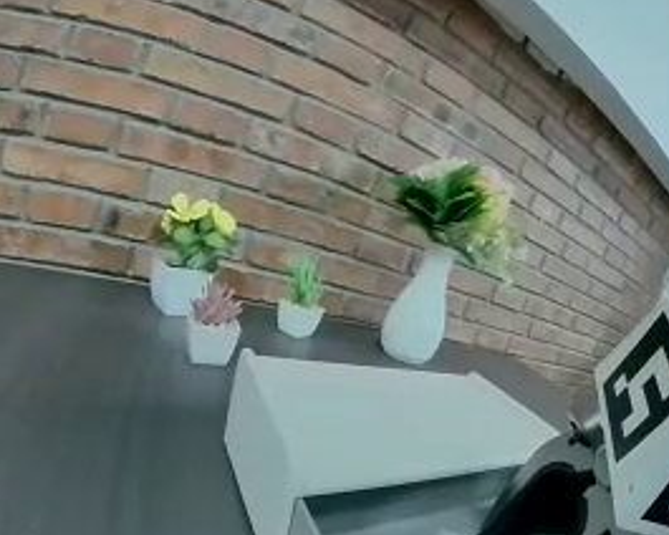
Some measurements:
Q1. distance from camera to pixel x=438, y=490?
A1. 0.239 metres.

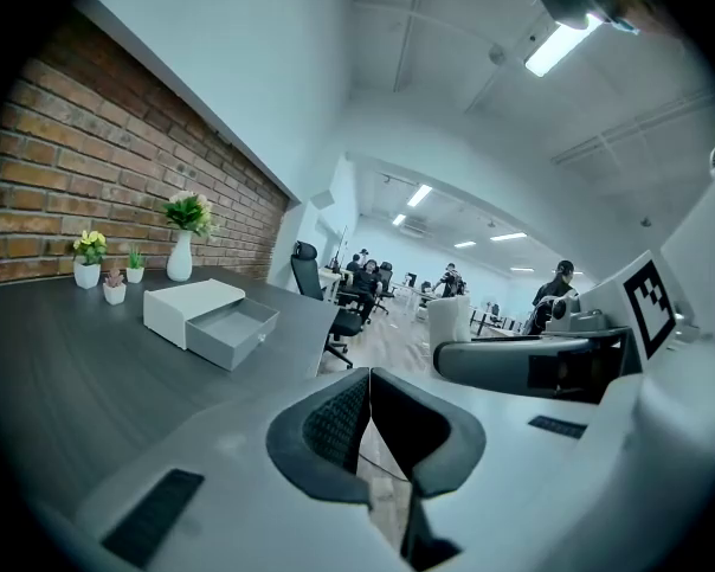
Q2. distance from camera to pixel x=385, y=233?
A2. 4.304 metres.

